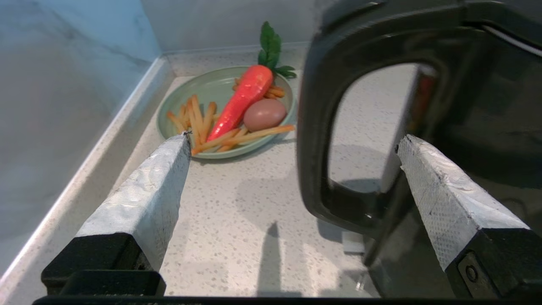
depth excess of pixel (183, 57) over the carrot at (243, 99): 108 mm
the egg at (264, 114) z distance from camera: 355 mm
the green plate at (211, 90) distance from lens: 450 mm
